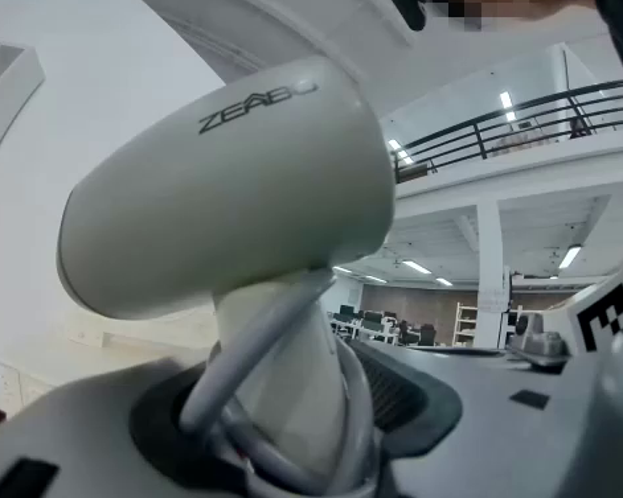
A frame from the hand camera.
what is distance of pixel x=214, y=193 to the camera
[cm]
5.5 cm
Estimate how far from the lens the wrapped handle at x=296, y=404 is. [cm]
6.2 cm
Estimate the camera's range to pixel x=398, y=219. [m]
2.661 m
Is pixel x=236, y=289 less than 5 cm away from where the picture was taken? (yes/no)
no
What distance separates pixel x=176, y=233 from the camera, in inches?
2.3 in
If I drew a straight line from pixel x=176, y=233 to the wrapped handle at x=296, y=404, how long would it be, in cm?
7.4 cm
